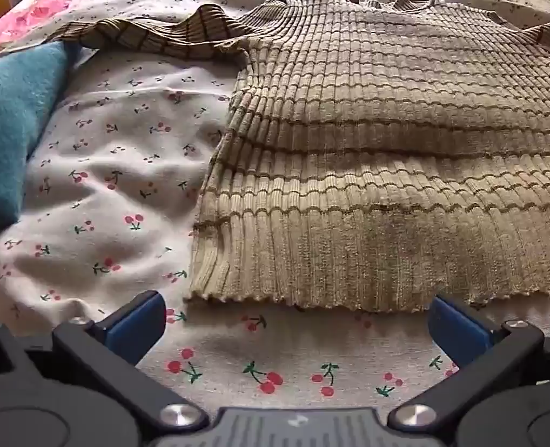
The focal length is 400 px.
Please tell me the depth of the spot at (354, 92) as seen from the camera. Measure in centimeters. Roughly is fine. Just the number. 32
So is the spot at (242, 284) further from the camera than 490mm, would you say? No
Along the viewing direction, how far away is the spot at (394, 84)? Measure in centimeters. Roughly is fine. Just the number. 33
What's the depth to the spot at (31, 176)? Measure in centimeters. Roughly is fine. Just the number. 29
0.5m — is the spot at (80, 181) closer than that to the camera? Yes
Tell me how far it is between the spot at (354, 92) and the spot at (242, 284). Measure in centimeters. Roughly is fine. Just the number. 20
